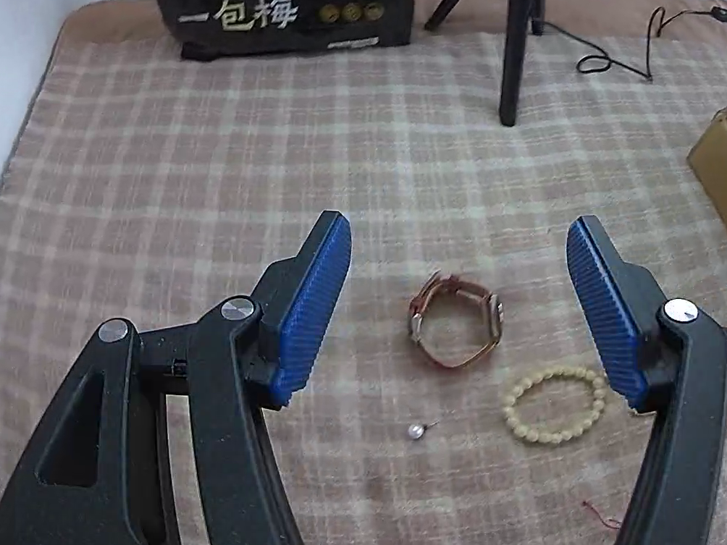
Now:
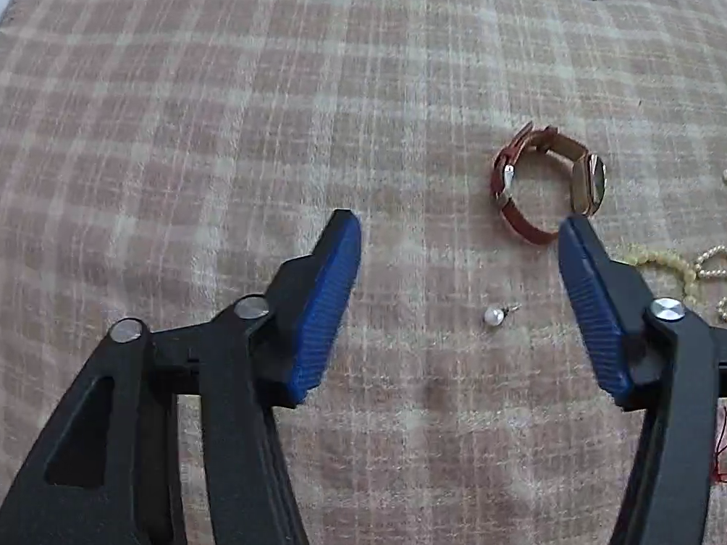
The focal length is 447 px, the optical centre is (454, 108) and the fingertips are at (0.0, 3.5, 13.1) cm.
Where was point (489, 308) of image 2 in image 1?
[411, 425]
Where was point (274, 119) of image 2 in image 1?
[231, 285]
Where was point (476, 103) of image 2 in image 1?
[393, 257]
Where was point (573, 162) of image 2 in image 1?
[481, 298]
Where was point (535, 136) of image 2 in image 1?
[442, 283]
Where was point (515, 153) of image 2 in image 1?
[424, 302]
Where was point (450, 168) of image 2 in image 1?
[373, 316]
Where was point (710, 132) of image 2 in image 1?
[626, 242]
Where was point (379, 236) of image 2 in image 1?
[320, 374]
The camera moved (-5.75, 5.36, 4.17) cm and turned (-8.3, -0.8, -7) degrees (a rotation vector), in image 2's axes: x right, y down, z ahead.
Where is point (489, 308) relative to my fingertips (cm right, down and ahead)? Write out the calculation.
In image 1: (411, 425)
Lens distortion: too large to triangulate
Depth by eye ≈ 18.8 cm
Right of the camera ≈ 1.6 cm
Down from the camera ≈ 9.1 cm
From the fingertips = (right, down, depth) − fingertips = (1.6, 9.1, 18.8) − (0.0, 3.5, 13.1) = (1.6, 5.6, 5.7) cm
Between the fingers? no
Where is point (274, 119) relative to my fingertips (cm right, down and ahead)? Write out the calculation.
In image 1: (231, 285)
Lens distortion: too large to triangulate
Depth by eye ≈ 22.0 cm
Right of the camera ≈ -9.4 cm
Down from the camera ≈ 0.6 cm
From the fingertips = (right, down, depth) − fingertips = (-9.4, 0.6, 22.0) − (0.0, 3.5, 13.1) = (-9.4, -2.9, 8.9) cm
Between the fingers? no
